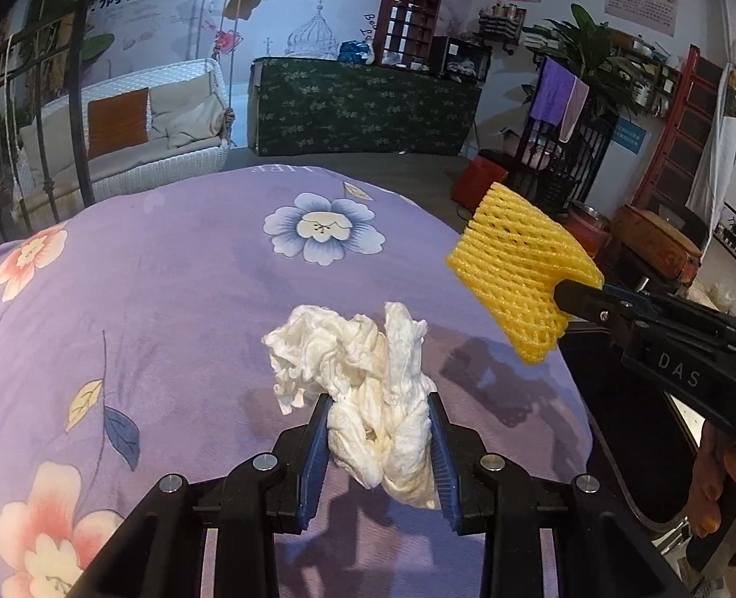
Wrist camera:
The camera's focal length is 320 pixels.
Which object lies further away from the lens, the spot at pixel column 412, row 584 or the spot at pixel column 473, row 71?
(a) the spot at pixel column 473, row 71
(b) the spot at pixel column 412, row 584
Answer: (a) the spot at pixel column 473, row 71
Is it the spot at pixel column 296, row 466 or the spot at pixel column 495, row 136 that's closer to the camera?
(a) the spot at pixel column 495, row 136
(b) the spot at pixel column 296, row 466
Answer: (b) the spot at pixel column 296, row 466
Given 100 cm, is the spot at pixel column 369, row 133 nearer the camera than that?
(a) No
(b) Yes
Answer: (a) No
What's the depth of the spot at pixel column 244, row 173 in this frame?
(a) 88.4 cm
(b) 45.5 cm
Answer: (b) 45.5 cm
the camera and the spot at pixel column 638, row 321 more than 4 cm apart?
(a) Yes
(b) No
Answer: (a) Yes
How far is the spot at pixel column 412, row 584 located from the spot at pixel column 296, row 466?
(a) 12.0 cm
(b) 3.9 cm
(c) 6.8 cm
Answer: (a) 12.0 cm
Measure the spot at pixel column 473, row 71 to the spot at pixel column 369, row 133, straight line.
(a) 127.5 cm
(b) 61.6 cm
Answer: (a) 127.5 cm
